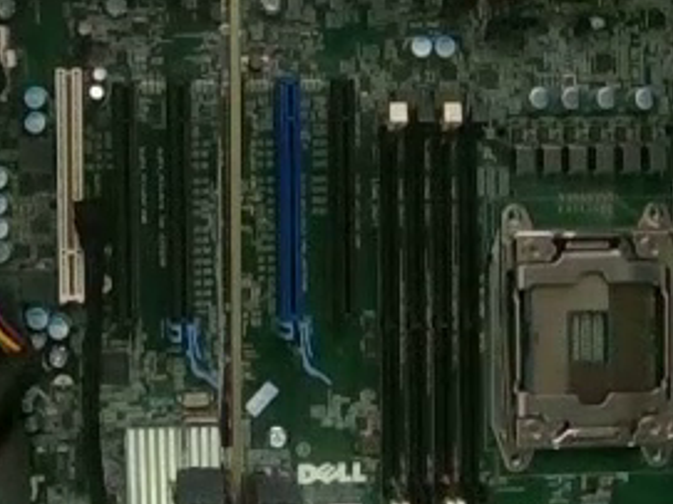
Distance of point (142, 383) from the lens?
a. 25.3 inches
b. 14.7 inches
b
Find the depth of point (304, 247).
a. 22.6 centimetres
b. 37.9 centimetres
b
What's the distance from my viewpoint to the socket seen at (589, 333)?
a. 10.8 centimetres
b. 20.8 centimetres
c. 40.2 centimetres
c
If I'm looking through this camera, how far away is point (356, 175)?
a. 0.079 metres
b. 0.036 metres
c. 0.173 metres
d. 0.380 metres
d
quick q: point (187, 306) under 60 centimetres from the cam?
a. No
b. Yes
b
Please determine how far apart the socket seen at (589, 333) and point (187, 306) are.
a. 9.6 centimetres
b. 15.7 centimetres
b
